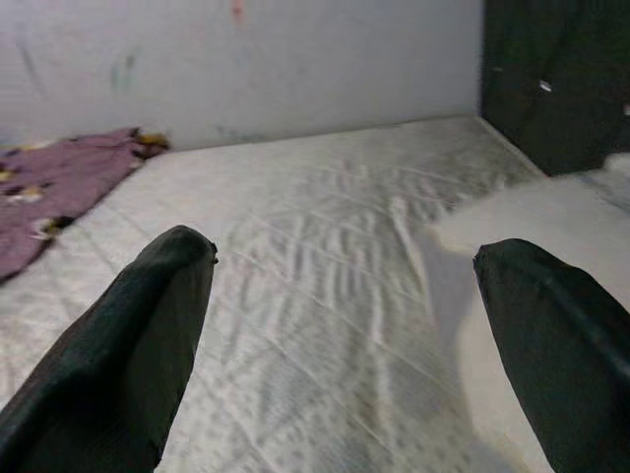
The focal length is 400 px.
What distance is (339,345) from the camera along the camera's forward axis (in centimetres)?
52.3

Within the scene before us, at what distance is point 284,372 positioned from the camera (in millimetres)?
496

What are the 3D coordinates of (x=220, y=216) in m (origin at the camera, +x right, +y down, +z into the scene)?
(-0.216, -0.039, 0.902)

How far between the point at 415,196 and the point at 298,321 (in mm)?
414

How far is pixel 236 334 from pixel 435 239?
0.302m

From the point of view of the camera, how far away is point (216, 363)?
0.524m

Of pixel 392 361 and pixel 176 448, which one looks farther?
pixel 392 361

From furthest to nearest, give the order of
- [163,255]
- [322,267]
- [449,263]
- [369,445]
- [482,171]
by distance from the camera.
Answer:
[482,171] → [322,267] → [449,263] → [369,445] → [163,255]

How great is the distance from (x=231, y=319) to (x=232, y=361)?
8.3 cm

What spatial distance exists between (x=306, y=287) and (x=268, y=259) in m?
0.117

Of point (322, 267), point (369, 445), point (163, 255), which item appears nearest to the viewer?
point (163, 255)

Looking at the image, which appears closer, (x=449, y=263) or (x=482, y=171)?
(x=449, y=263)

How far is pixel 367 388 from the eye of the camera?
0.461 m

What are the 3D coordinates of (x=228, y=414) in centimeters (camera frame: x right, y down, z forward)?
(-9.9, 20.5, 45.4)

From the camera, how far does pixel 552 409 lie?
0.074 meters

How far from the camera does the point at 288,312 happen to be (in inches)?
23.27

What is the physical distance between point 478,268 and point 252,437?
0.399 m

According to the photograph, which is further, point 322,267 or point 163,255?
point 322,267

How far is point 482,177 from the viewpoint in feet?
2.853

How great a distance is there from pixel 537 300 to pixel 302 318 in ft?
1.687

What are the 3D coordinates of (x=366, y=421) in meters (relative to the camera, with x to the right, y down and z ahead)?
(0.054, 0.200, 0.426)

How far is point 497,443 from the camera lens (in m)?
0.280

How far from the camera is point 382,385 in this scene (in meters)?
0.462
